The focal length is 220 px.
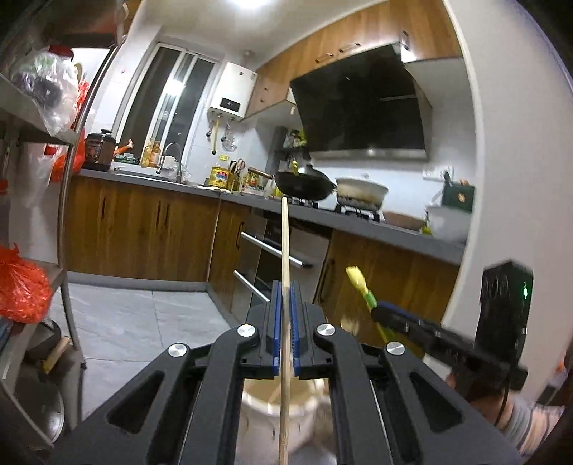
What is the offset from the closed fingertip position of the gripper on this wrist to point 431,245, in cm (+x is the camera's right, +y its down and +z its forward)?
(33.1, -1.2, 28.6)

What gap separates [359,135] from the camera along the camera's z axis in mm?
1152

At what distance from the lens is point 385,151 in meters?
1.082

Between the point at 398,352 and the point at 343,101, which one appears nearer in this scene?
the point at 398,352

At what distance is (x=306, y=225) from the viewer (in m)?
0.822

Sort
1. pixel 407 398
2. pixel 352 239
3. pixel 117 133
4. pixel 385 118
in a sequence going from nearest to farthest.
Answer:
pixel 407 398 < pixel 352 239 < pixel 385 118 < pixel 117 133

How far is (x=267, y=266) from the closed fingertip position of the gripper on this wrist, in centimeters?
85.4

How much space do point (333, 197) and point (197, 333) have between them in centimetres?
117.4

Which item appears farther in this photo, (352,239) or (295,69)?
(295,69)

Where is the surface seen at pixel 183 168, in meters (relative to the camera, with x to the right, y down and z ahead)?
(-0.892, -0.594, 1.759)

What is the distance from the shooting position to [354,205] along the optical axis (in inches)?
35.07

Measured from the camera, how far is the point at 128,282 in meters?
1.249

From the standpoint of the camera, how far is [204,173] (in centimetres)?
191.5

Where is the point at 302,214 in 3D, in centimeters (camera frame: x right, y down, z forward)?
(6.6, -7.3, 78.4)

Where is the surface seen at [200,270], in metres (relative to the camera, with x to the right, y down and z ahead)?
(-0.627, 0.265, 1.565)

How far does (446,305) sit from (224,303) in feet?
4.084

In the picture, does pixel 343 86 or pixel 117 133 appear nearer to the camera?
pixel 343 86

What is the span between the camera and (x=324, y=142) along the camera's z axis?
140.1cm

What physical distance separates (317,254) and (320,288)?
117mm

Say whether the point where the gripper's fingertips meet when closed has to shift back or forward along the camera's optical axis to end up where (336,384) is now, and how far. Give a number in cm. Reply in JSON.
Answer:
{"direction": "back", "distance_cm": 7.4}

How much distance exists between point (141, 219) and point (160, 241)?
20.8 centimetres

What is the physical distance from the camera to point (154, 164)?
5.350 ft

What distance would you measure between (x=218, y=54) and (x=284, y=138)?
126.1 centimetres

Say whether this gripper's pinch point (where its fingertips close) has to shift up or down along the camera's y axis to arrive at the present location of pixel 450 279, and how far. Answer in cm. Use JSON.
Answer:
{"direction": "down", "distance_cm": 6.7}

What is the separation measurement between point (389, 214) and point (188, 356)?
0.736 m

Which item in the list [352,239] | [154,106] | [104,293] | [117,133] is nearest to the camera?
[352,239]

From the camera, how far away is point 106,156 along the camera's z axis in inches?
43.06
